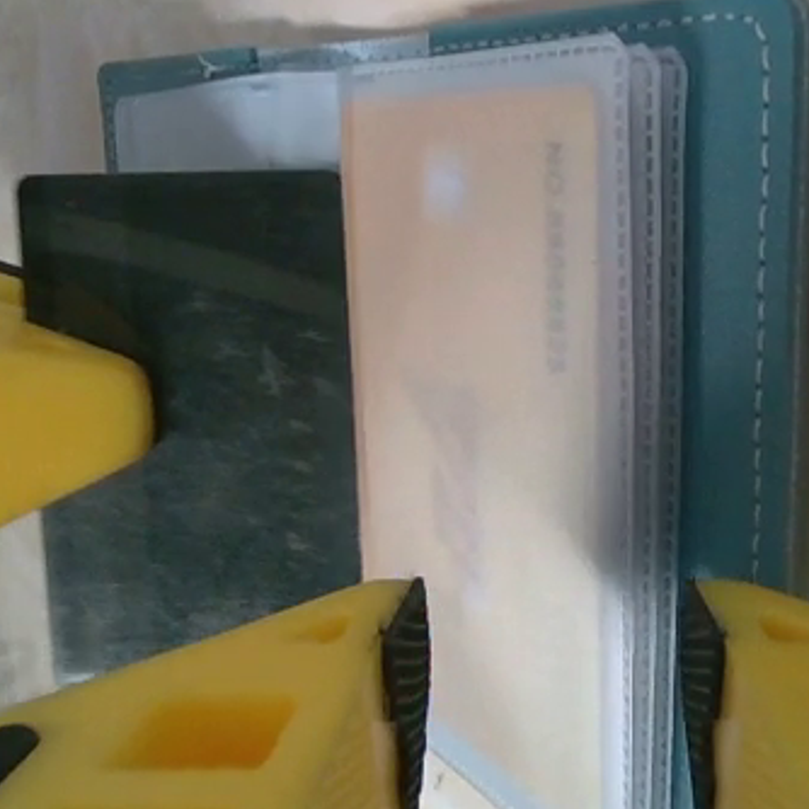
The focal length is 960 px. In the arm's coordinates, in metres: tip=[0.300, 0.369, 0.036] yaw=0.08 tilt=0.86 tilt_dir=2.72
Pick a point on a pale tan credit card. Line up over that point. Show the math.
Pale tan credit card: at (478, 243)
Where the gripper would land: (627, 594)
Gap right in the image: about -0.021 m
Gap up in the image: about 0.037 m
Image right, in the arm's axes = (cos(yaw), sin(yaw)) = (cos(0.08), sin(0.08)) = (0.997, 0.080)
Image up, in the arm's axes = (-sin(yaw), cos(yaw)) = (-0.080, 0.997)
Move = gap right * image right + gap up * image up = -0.021 * (0.997, 0.080) + 0.037 * (-0.080, 0.997) = (-0.024, 0.035) m
Goal = tip + move = (0.300, 0.369) + (-0.024, 0.035) = (0.276, 0.404) m
Distance to move = sqrt((-0.024)^2 + 0.035^2) = 0.042 m
Lined up to begin with (within 0.02 m)? 0.042 >= 0.02, so no
